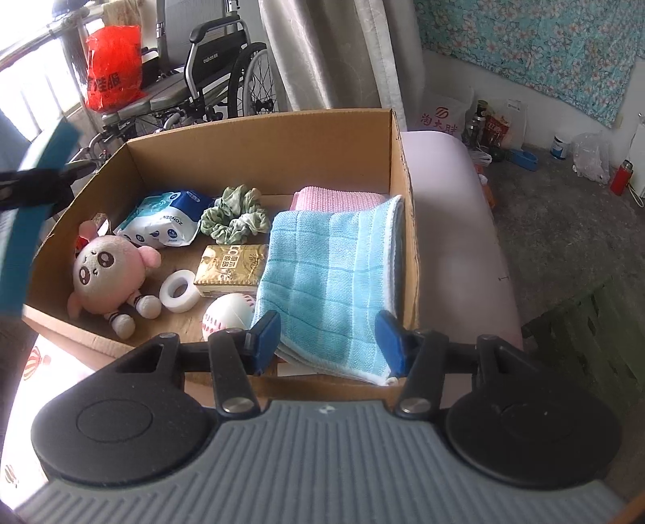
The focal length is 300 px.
(1) Is the spot at pixel (321,455) nearer than 1in to the camera or not? Return a boolean.
Solution: false
(2) distance from camera to the spot at pixel (151,32) in inches? No need to be exact.
Solution: It's about 43in away.
(3) Which is the more faraway one, the spot at pixel (73,223) or the spot at pixel (183,186)?
Solution: The spot at pixel (183,186) is the farther one.
(4) In this image, which is closer: the spot at pixel (291,191) or the spot at pixel (102,70)?
Solution: The spot at pixel (291,191), I think.
